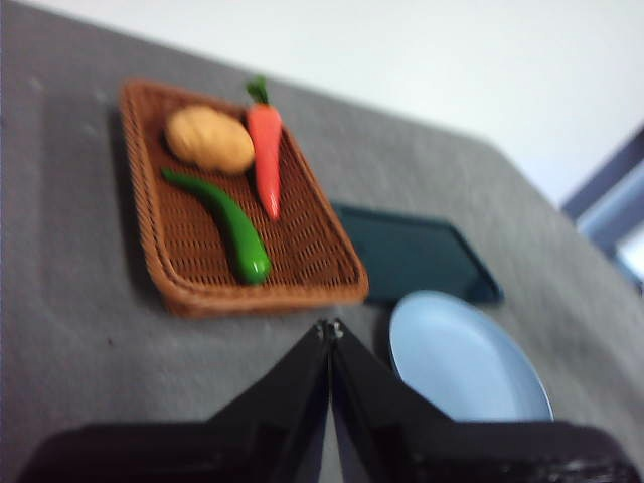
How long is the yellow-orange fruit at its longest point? roughly 0.095 metres
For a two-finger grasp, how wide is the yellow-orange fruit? roughly 0.064 metres
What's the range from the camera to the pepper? roughly 0.430 metres
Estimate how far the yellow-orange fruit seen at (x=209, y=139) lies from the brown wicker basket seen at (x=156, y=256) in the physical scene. roughly 0.184 metres
